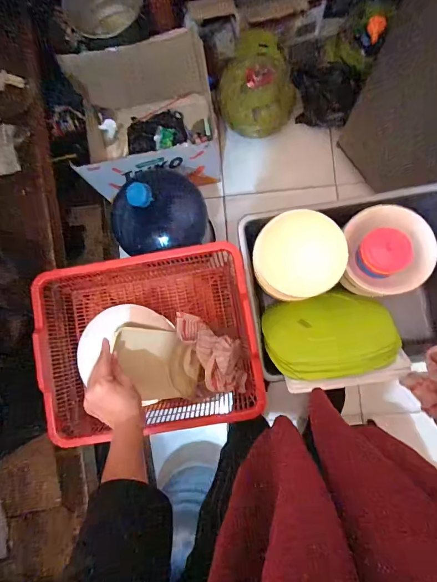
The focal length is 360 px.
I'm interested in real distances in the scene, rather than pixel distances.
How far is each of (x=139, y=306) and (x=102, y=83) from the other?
0.978 m

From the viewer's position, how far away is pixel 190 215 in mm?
1014

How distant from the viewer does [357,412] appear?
1.185m

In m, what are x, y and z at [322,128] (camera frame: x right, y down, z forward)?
(0.362, -0.566, 1.244)

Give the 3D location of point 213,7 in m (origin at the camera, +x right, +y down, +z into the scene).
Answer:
(-0.017, -0.937, 1.181)

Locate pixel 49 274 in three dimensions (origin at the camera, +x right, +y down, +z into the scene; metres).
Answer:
(-0.327, -0.033, 0.692)

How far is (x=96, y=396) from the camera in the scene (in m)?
0.502

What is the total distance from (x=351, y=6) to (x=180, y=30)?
55.8 centimetres

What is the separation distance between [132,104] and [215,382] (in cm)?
115.7

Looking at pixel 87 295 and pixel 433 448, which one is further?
pixel 433 448

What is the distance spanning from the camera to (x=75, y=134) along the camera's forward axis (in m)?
1.282

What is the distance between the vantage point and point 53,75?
1177 mm

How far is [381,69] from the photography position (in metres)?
1.045

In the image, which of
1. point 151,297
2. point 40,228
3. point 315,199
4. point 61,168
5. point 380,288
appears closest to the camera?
point 380,288

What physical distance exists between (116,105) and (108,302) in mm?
943

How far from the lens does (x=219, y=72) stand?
129.2 centimetres

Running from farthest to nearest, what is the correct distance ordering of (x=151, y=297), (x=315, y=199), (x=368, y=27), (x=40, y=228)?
(x=315, y=199)
(x=368, y=27)
(x=40, y=228)
(x=151, y=297)

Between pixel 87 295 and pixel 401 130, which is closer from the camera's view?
pixel 87 295

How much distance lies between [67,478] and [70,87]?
1200 millimetres

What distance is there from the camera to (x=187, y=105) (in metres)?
1.375

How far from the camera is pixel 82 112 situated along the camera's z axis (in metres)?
1.263

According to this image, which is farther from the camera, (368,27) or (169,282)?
(368,27)

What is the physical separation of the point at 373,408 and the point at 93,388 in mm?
987
